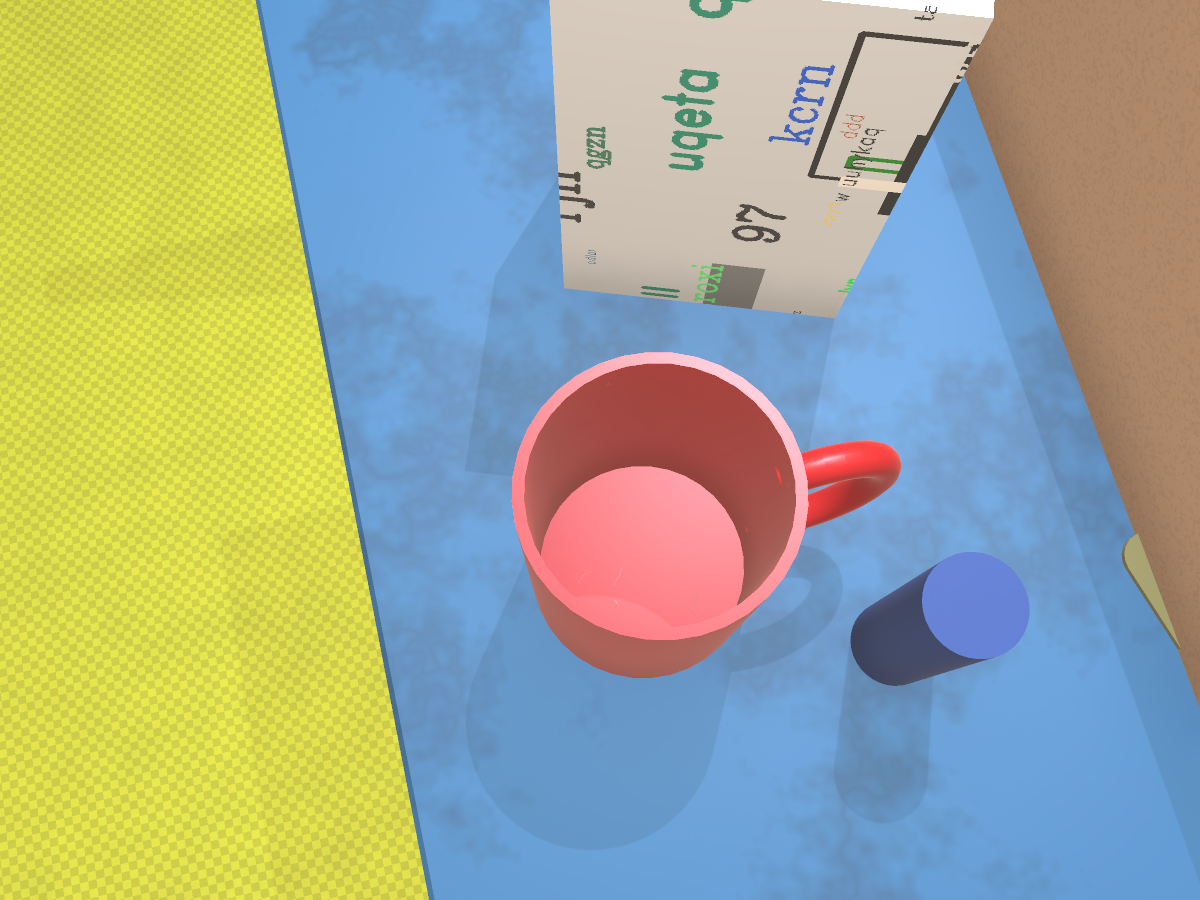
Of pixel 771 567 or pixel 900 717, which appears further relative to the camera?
pixel 900 717

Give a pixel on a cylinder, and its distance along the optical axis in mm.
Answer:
(942,620), 290 mm

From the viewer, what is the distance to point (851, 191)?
0.318 meters

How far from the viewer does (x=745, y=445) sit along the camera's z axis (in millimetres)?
315

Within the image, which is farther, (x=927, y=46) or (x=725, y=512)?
(x=725, y=512)

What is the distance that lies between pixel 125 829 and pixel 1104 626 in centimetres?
103.7

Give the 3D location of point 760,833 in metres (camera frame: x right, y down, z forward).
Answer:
(0.050, 0.119, 0.354)

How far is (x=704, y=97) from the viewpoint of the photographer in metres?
0.284

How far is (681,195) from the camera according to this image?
1.088ft

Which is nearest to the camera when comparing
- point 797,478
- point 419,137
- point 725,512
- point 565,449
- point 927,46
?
point 927,46

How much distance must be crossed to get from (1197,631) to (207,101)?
1.286 metres

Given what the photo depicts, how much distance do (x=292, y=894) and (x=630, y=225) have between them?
96.4 centimetres

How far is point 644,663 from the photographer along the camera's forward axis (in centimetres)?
32.3

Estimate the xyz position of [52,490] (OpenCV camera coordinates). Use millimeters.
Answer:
(-587, 43, 1225)

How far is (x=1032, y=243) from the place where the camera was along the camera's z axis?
407 millimetres

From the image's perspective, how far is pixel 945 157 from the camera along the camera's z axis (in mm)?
421

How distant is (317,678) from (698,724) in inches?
34.77

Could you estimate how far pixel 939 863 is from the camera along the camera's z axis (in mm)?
352
